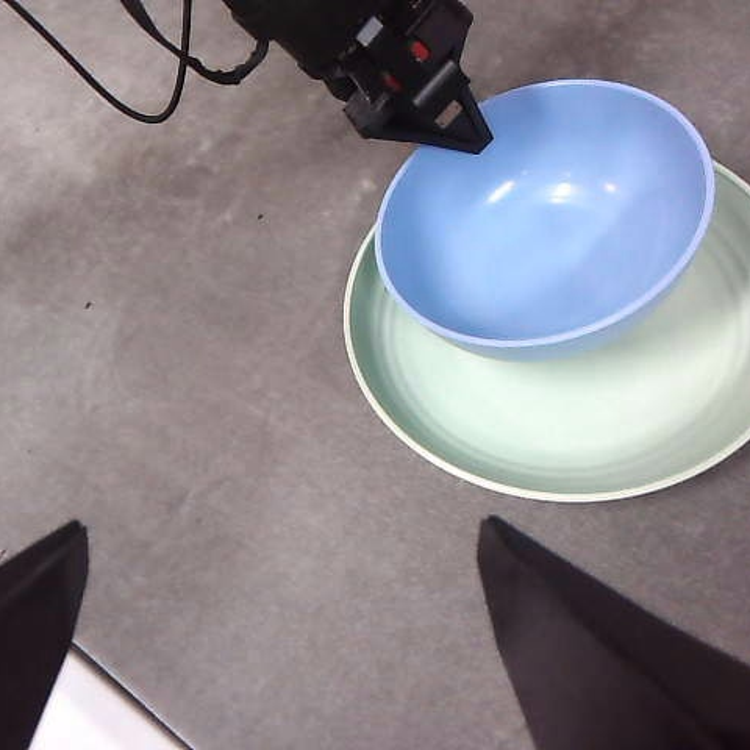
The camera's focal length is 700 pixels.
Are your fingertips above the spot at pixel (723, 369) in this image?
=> No.
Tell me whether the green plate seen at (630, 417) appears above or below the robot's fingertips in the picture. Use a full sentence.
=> In the picture, the green plate seen at (630, 417) is above the robot's fingertips.
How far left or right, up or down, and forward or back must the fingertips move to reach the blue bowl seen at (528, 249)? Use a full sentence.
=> The hand-frame displacement from the fingertips to the blue bowl is 12.2 centimeters to the right, 0.2 centimeters up and 24.5 centimeters forward.
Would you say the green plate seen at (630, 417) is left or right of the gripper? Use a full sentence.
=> Compared with the jaws, the green plate is off to the right.
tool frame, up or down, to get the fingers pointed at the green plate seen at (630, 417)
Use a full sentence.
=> To aim directly at the green plate seen at (630, 417), the end effector must shift, in its own frame, down.
